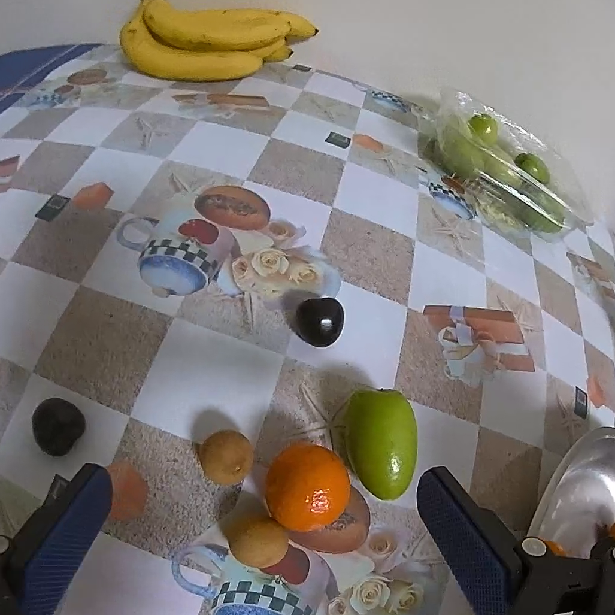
### Tapping the brown fruit at x=226, y=454 on its right side as the camera sees it: will that move the brown fruit at x=226, y=454 away from the green fruit at x=379, y=419?
(1) no
(2) yes
(2) yes

### In the camera's view, should the gripper head right or left to get from the brown fruit at x=226, y=454 to the green fruit at x=379, y=419?
(1) right
(2) left
(1) right

